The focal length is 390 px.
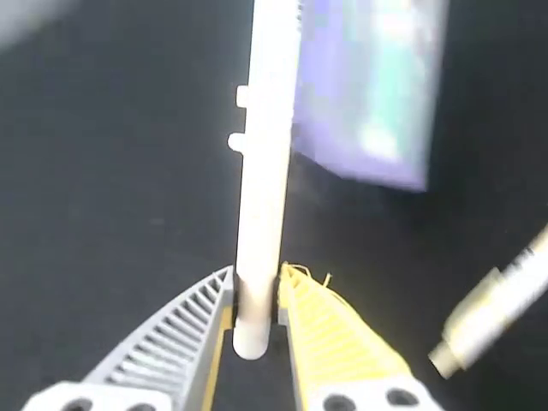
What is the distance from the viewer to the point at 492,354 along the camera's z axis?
0.198m

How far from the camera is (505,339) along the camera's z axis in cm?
19.9

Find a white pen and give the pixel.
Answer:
(265,171)

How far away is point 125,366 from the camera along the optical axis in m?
0.086
